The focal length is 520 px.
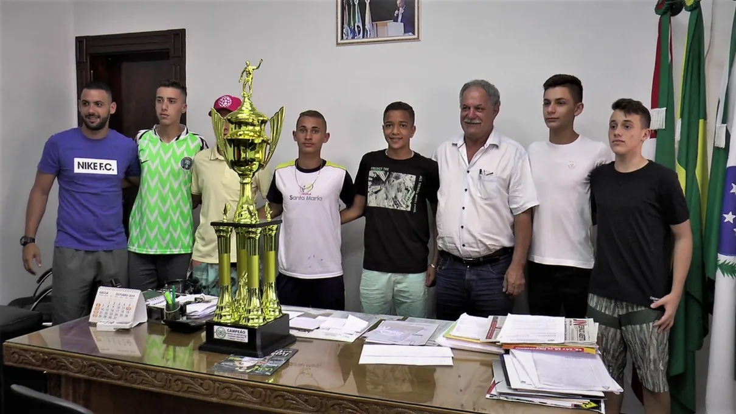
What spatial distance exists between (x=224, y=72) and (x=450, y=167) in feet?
5.88

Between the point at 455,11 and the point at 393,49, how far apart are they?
41cm

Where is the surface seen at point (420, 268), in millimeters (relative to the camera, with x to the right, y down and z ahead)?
(263, 308, 2588)

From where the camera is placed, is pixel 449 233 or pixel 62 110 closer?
pixel 449 233

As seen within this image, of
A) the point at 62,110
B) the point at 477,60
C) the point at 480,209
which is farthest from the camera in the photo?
the point at 62,110

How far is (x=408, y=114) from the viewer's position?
2.58 metres

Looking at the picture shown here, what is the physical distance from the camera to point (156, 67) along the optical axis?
12.1ft

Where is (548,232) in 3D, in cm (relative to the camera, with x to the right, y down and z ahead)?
(84, 12, 241)

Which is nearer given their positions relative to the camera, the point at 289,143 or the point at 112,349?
the point at 112,349

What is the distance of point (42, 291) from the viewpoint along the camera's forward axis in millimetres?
3240

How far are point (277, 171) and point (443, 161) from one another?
0.88m

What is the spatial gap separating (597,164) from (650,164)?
0.30 meters

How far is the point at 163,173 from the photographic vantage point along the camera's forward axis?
2.81 meters

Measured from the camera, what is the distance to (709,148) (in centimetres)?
242

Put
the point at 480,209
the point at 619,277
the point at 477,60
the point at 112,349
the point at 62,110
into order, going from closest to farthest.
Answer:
1. the point at 112,349
2. the point at 619,277
3. the point at 480,209
4. the point at 477,60
5. the point at 62,110

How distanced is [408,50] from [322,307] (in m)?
1.57

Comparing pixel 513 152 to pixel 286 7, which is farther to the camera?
pixel 286 7

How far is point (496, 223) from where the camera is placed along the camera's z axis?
2.46 meters

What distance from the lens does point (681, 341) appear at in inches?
89.5

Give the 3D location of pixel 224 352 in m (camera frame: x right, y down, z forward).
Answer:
(-0.44, 0.45, 1.59)

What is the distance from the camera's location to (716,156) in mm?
2271

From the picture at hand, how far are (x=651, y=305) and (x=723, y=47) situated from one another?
1374 mm

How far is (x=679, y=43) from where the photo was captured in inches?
103
